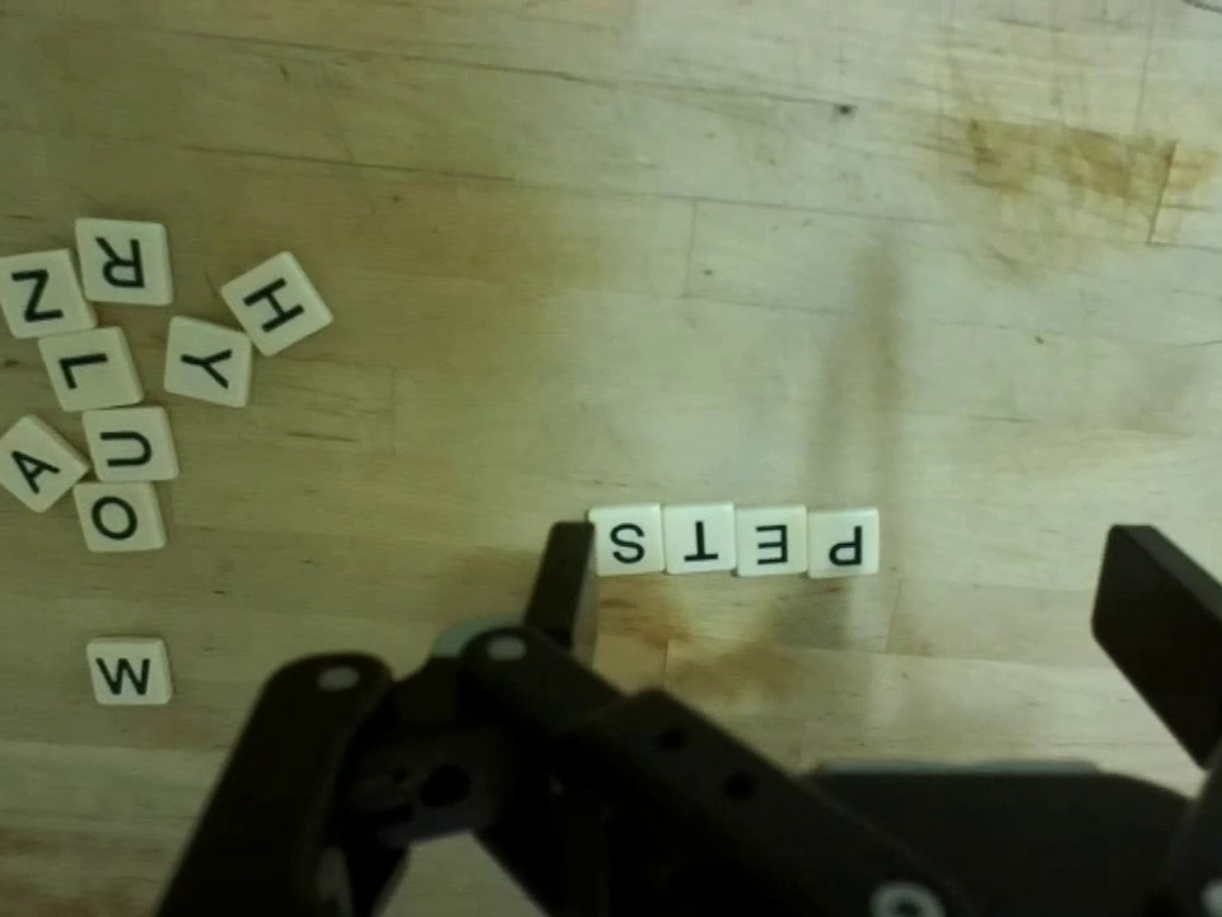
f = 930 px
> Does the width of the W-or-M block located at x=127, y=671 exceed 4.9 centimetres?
no
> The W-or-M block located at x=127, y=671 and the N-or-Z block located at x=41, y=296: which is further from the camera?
the W-or-M block
